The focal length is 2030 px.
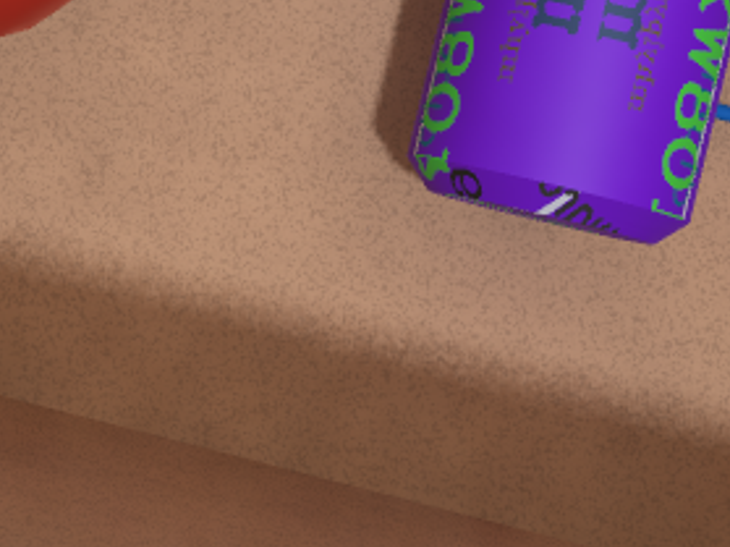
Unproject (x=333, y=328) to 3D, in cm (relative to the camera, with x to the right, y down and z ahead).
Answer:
(-0.7, 1.3, 46.6)

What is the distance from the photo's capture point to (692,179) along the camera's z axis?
0.421 m

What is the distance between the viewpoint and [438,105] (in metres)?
0.420

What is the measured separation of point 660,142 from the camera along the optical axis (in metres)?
0.410

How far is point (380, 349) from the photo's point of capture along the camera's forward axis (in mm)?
466

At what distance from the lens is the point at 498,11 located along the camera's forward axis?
1.347ft

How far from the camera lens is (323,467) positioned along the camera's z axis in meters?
0.466

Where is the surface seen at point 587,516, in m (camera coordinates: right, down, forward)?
(0.050, 0.054, 0.467)

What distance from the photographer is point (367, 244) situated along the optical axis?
46.6 centimetres

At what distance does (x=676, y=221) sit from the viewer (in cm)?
42.0

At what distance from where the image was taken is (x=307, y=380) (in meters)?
0.466
